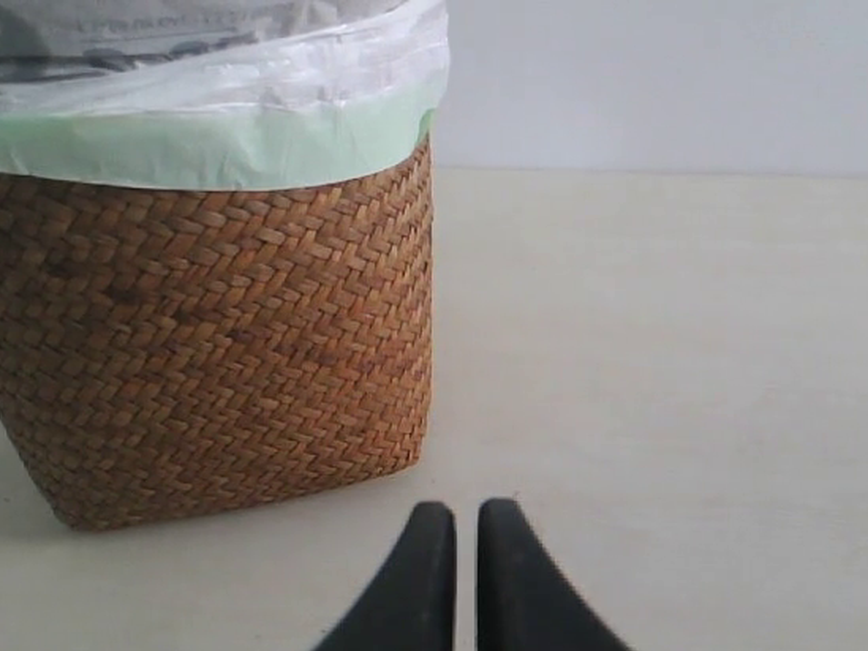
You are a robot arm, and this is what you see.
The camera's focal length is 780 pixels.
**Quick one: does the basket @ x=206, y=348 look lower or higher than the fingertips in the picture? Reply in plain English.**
In the picture, the basket @ x=206, y=348 appears higher than the fingertips.

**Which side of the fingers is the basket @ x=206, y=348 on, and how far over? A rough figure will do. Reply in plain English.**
It's 9 cm to the left.

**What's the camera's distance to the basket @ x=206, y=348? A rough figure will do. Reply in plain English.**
Somewhere near 28 cm.

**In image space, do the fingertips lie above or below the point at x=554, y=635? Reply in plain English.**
The fingertips appear above the point at x=554, y=635 in the shot.

